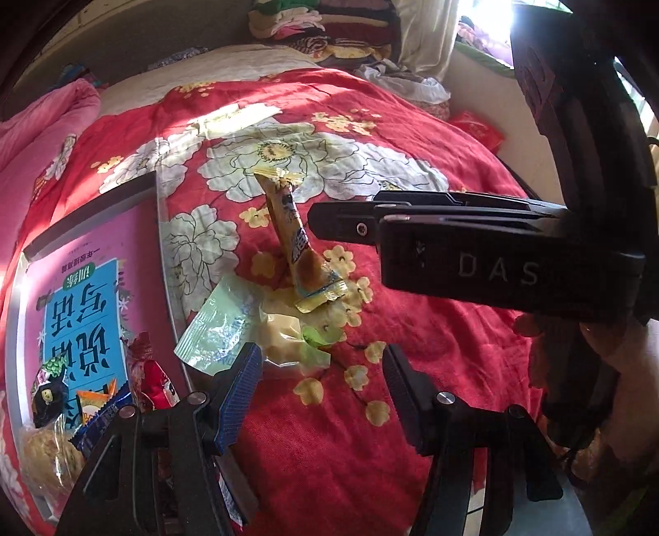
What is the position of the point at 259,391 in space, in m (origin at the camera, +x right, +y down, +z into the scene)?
(-0.040, 0.067, 0.143)

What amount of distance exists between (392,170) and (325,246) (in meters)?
0.125

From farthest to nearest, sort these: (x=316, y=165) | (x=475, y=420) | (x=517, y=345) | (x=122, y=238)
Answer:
(x=316, y=165), (x=122, y=238), (x=517, y=345), (x=475, y=420)

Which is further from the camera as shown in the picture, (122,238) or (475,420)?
(122,238)

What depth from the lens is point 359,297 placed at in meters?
0.179

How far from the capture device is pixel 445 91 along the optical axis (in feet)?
3.222

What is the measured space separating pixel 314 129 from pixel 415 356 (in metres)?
0.278

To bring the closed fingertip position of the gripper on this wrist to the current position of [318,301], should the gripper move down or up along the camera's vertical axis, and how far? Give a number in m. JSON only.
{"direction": "up", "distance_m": 0.022}

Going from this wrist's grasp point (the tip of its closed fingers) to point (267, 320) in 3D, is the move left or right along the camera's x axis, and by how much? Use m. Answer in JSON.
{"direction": "left", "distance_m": 0.033}

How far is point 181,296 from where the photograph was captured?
0.175m

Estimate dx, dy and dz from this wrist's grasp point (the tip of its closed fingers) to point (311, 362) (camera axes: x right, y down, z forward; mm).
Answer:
(-7, 12, 14)

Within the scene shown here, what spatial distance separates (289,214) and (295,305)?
60 mm

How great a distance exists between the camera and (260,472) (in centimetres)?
11.7

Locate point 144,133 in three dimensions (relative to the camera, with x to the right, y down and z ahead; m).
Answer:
(-0.318, -0.263, 0.307)

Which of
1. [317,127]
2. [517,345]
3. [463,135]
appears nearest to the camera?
[517,345]

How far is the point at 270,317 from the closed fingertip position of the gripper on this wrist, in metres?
0.037

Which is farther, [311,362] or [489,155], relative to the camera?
[489,155]

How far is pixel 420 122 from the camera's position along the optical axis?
337mm

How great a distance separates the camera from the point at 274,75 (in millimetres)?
452

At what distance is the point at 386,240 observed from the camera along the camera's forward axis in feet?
0.229

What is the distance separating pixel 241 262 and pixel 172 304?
6.3 centimetres

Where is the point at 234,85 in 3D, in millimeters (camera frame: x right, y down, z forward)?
(-192, -419, 397)

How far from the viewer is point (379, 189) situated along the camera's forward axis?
227 millimetres

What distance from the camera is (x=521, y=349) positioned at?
157 mm

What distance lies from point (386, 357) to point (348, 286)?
7.9 cm

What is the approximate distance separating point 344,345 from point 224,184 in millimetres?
196

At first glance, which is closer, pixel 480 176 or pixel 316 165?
pixel 316 165
